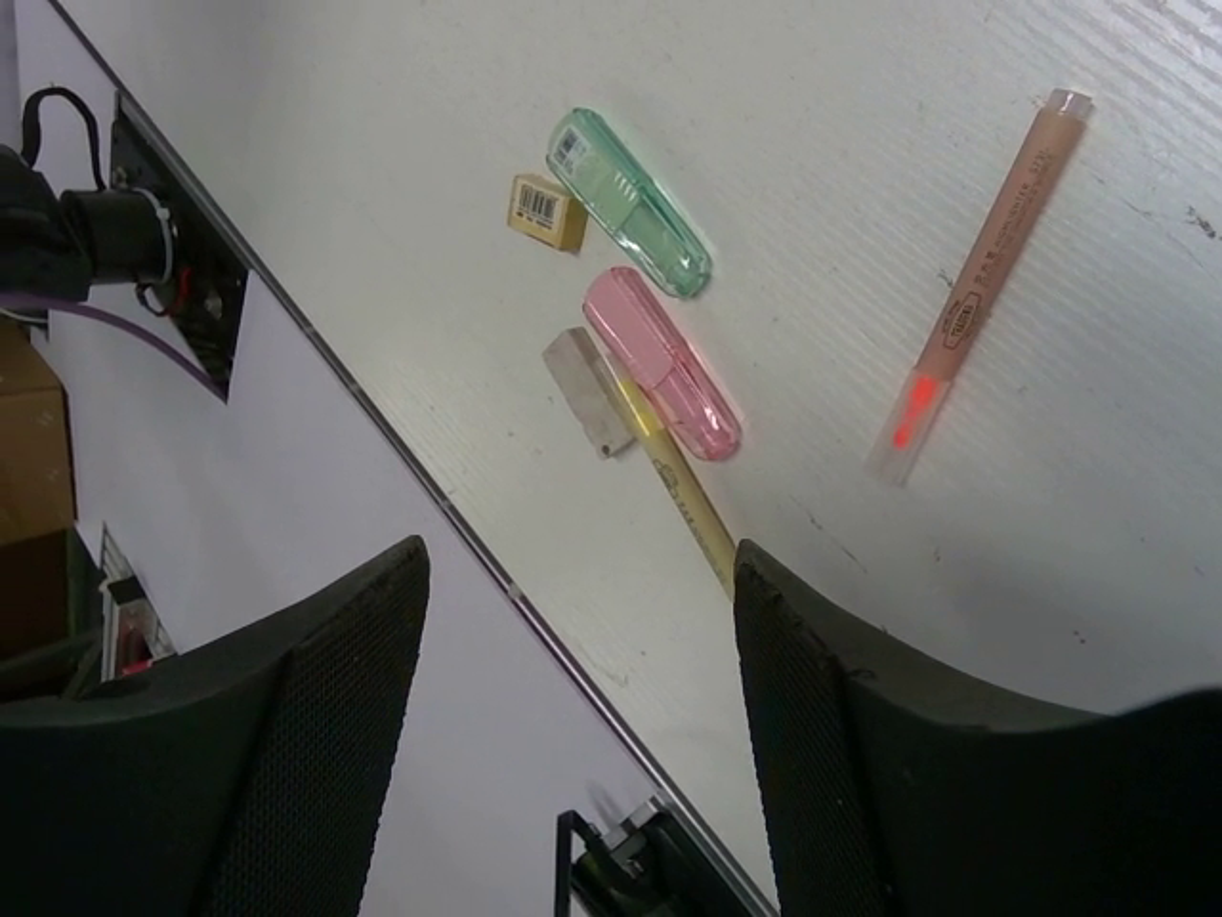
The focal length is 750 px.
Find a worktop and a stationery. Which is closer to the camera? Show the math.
Worktop: at (384, 115), depth ≈ 36.8 cm
Stationery: at (659, 388), depth ≈ 29.0 cm
Depths: 29.0 < 36.8
Answer: stationery
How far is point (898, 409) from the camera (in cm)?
24.1
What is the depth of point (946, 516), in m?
0.242
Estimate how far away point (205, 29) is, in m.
0.455
